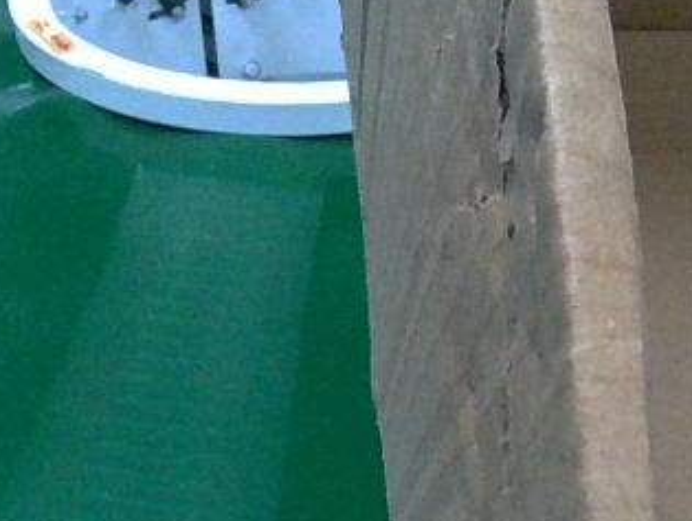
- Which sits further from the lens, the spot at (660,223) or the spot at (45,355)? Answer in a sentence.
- Looking at the spot at (45,355) and the spot at (660,223), the one further back is the spot at (45,355).
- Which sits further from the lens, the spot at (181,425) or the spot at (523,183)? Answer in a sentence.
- Looking at the spot at (523,183) and the spot at (181,425), the one further back is the spot at (181,425).
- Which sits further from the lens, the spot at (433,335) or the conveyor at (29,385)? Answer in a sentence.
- Looking at the conveyor at (29,385) and the spot at (433,335), the one further back is the conveyor at (29,385).
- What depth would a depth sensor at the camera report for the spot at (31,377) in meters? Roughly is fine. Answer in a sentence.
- The distance from the camera to the spot at (31,377) is 0.57 meters.
